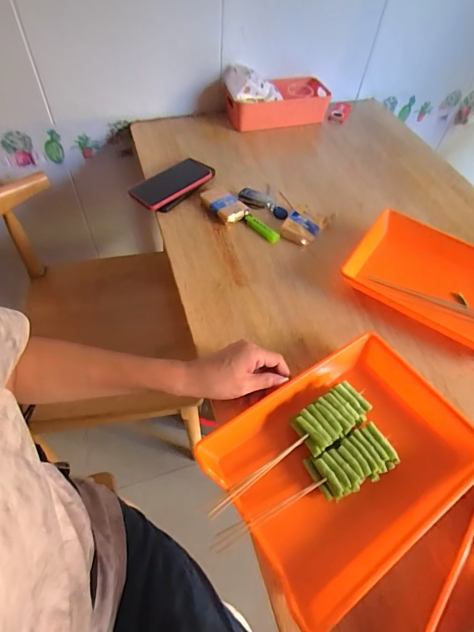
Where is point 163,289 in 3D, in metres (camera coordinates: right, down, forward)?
(-0.192, -0.069, 0.978)

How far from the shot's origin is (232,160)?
0.75 meters

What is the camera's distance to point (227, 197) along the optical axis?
0.67 metres

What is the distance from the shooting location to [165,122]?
0.82 m

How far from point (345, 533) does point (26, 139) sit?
0.89 meters

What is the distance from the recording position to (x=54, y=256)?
3.110 feet

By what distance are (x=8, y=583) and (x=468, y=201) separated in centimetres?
88.6

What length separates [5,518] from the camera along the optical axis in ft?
0.82

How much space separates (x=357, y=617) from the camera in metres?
0.37

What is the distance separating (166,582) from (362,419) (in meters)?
0.34

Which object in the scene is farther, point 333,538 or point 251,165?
point 251,165

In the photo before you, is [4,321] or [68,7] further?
[68,7]

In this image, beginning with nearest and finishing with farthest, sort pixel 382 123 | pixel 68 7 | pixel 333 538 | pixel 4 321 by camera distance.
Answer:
pixel 4 321, pixel 333 538, pixel 68 7, pixel 382 123

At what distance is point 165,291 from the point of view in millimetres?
980

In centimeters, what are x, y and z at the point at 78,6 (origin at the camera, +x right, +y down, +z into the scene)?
(-21.2, -41.7, 50.4)

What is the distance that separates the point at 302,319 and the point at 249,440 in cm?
19.9

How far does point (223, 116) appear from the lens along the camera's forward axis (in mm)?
840

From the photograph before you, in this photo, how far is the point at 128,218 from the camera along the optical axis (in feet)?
3.39

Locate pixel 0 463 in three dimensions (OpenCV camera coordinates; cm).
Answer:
(-16.5, 10.3, 26.4)

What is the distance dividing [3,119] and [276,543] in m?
0.85

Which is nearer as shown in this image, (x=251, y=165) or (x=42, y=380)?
(x=42, y=380)

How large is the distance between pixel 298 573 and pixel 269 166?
0.67 m

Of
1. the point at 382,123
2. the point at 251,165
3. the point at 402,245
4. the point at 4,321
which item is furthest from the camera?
the point at 382,123
